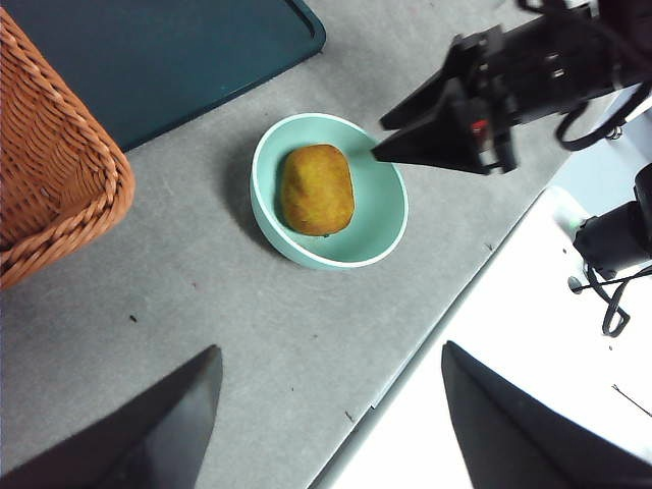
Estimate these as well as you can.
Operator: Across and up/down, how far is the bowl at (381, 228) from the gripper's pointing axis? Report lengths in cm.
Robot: 3.6 right; 4.1 down
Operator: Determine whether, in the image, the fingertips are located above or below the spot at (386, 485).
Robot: Above.
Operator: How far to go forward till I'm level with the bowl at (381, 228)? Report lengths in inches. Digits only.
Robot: 9.1
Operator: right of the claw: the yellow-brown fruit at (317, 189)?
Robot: No.
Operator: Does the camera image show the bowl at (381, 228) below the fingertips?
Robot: No.
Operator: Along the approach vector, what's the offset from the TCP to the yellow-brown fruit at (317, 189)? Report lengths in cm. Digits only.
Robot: 21.6
